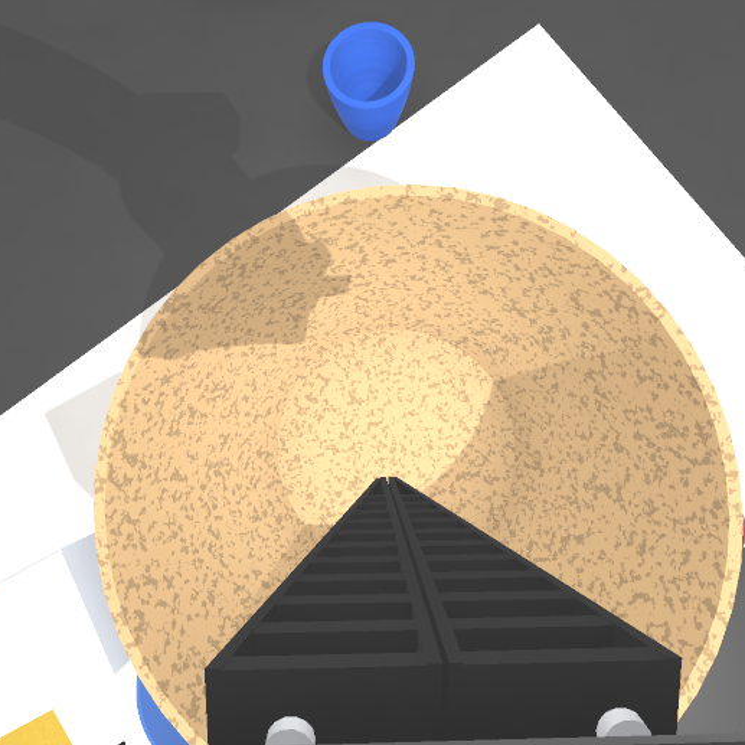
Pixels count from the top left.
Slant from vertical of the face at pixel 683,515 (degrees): 4
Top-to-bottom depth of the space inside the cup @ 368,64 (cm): 4.3
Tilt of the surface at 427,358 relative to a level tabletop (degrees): 0
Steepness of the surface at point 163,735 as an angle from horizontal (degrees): 82
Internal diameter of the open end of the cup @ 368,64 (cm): 5.4
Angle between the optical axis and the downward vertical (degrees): 4
